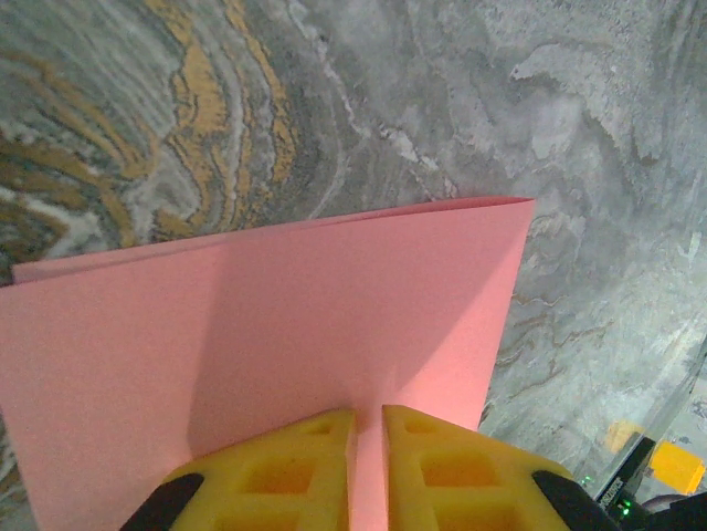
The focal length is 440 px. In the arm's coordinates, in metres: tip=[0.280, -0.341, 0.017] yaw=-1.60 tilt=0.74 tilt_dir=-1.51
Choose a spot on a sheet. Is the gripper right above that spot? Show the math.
Sheet: at (275, 321)
Going straight down, the gripper lands at: (361, 426)
Error right in the picture ≈ -0.019 m
Error up in the picture ≈ 0.033 m
Picture right, in the arm's axes = (cos(yaw), sin(yaw)) = (cos(-1.60), sin(-1.60)) = (-0.029, -1.000)
Picture up, in the arm's axes = (-sin(yaw), cos(yaw)) = (1.000, -0.029)
Move = error right × picture right + error up × picture up = -0.019 × (-0.029, -1.000) + 0.033 × (1.000, -0.029) = (0.034, 0.018) m
Goal = tip + move = (0.280, -0.341) + (0.034, 0.018) = (0.314, -0.323) m
Distance to move = √(0.034² + 0.018²) = 0.038 m
Lined up (within 0.02 m)? 0.038 ≥ 0.02, so no
